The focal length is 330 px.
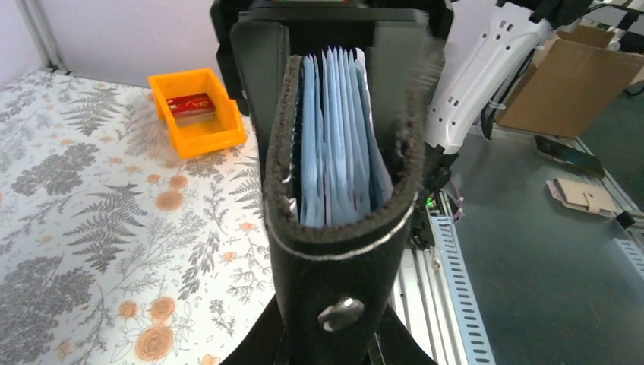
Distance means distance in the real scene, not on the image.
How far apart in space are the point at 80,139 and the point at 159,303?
0.35 m

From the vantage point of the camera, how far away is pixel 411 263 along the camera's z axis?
0.52 meters

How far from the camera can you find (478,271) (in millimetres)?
525

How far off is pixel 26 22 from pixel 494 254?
1000 mm

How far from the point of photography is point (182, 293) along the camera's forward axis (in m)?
0.42

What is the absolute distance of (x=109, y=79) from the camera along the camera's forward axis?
770 millimetres

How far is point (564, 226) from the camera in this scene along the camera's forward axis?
634 millimetres

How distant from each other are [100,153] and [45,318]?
28.2 cm

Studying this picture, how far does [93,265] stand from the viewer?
0.43 meters

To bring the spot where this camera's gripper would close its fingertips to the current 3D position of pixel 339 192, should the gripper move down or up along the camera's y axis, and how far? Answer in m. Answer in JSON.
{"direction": "up", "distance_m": 0.033}

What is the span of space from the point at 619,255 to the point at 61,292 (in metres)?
0.90

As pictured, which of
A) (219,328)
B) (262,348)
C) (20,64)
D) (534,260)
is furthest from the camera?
(20,64)

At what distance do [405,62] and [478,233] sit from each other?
0.55m

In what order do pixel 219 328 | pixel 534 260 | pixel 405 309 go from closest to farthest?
pixel 219 328 → pixel 405 309 → pixel 534 260

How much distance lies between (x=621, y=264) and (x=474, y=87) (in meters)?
0.47

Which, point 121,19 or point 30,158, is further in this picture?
point 121,19

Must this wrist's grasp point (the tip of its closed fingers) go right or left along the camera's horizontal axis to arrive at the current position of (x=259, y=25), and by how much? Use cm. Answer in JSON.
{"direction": "left", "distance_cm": 2.5}

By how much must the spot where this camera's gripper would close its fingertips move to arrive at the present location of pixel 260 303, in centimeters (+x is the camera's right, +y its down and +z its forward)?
(-8.4, 12.6, 33.6)

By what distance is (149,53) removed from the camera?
2.385ft

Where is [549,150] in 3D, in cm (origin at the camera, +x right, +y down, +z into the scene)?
(54.7, -7.4, 78.8)

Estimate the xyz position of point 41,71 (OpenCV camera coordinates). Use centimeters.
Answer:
(-61.0, -23.9, 70.4)

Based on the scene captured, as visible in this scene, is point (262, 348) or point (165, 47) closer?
point (262, 348)

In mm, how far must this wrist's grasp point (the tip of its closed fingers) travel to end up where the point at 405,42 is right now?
91

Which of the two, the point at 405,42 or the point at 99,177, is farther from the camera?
the point at 99,177

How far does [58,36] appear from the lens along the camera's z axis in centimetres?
70.0

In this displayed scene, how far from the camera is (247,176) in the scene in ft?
1.91

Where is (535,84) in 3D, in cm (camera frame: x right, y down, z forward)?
(49.4, -22.6, 75.7)
